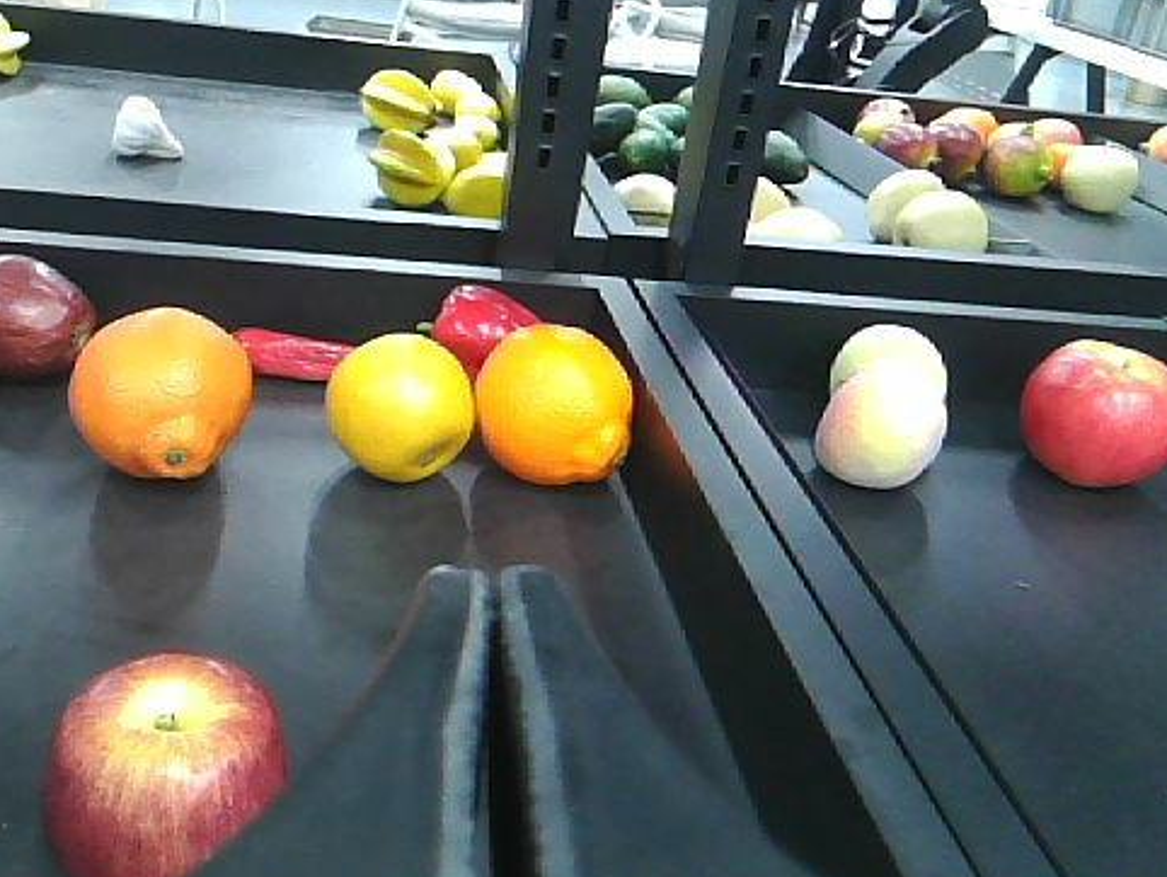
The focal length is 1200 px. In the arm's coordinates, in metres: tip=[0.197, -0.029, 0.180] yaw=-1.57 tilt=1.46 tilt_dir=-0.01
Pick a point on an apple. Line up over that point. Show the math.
Apple: at (168, 771)
Where the gripper would land: below the image
Gap right in the image: about -0.067 m
Gap up in the image: about 0.184 m
Image right, in the arm's axes = (cos(yaw), sin(yaw)) = (cos(-1.57), sin(-1.57)) = (0.001, -1.000)
Image up, in the arm's axes = (-sin(yaw), cos(yaw)) = (1.000, 0.001)
Move = gap right * image right + gap up * image up = -0.067 * (0.001, -1.000) + 0.184 * (1.000, 0.001) = (0.184, 0.067) m
Goal = tip + move = (0.197, -0.029) + (0.184, 0.067) = (0.381, 0.038) m
Length of the move = sqrt(0.184^2 + 0.067^2) = 0.196 m
Lined up already (within 0.02 m)? 0.196 >= 0.02, so no
